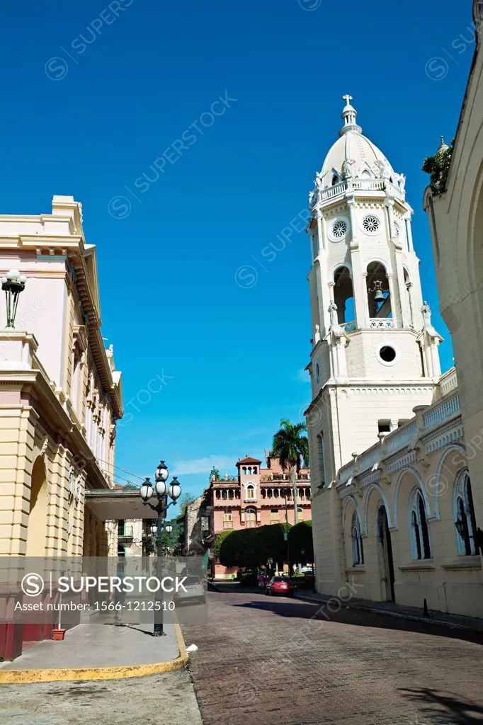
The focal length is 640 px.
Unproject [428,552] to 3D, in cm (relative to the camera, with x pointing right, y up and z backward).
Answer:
(651, -660, -2236)

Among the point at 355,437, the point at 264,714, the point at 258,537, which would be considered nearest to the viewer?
the point at 264,714

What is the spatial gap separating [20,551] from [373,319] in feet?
96.1

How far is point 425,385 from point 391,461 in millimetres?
12755

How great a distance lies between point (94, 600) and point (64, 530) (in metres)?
7.92

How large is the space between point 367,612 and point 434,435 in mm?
7398

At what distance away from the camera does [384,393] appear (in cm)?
3628

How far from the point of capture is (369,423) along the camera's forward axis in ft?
117

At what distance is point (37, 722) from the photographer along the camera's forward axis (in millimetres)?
7617

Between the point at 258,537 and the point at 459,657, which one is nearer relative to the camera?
the point at 459,657

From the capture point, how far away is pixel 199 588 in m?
31.0

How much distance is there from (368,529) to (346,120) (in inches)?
1183

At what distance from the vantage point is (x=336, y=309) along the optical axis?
4003 cm

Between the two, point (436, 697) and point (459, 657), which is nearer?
point (436, 697)

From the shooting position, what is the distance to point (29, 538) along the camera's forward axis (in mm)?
16109

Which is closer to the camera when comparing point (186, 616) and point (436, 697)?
point (436, 697)

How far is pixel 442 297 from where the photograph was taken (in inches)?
698

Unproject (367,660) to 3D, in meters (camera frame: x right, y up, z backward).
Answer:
(2.22, -5.23, -11.31)

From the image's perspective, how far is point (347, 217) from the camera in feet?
135

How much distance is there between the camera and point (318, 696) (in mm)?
8547

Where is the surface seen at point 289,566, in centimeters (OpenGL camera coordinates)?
(403, -1723, -5428)

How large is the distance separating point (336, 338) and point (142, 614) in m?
20.0

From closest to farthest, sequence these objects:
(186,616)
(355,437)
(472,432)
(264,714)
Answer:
1. (264,714)
2. (472,432)
3. (186,616)
4. (355,437)
